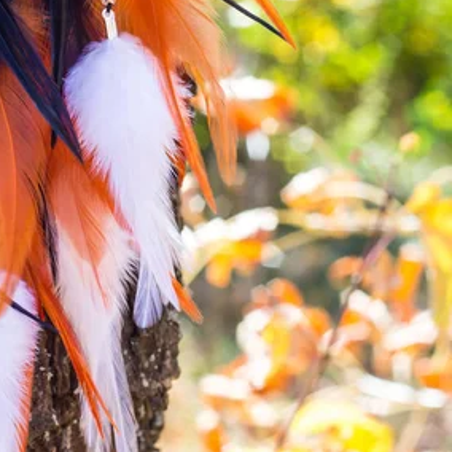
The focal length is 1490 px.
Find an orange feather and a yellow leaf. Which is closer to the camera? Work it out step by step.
Orange feather: at (163, 27), depth ≈ 49.6 cm
Yellow leaf: at (344, 430), depth ≈ 78.4 cm
Compare the depths: 49.6 < 78.4
Closer: orange feather
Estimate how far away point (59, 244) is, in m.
0.490
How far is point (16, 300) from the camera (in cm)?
48.5
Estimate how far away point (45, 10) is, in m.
0.486
